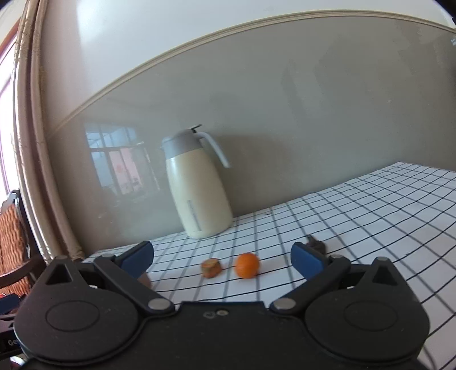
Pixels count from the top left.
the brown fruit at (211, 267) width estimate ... 3.3 cm
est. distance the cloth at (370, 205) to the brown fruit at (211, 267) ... 32.6 cm
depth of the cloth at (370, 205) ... 34.9 cm
